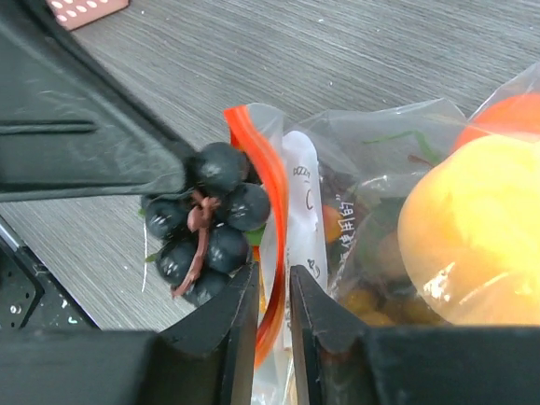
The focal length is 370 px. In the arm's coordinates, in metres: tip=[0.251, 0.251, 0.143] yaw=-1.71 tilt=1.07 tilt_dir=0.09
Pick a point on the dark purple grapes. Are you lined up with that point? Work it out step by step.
Dark purple grapes: at (206, 229)
Where the gripper would land, going straight down: (273, 272)
Gap right in the picture ≈ -0.017 m
Gap up in the picture ≈ 0.016 m
Picture right, in the arm's axes = (cos(yaw), sin(yaw)) = (cos(-1.71), sin(-1.71)) = (-0.139, -0.990)
Picture up, in the arm's axes = (-sin(yaw), cos(yaw)) = (0.990, -0.139)
Move = gap right × picture right + gap up × picture up = -0.017 × (-0.139, -0.990) + 0.016 × (0.990, -0.139) = (0.018, 0.015) m
New position = tip + move = (0.251, 0.251) + (0.018, 0.015) = (0.269, 0.266) m
Length of the move = √(0.018² + 0.015²) = 0.023 m
Lined up (within 0.02 m)? 0.023 ≥ 0.02, so no
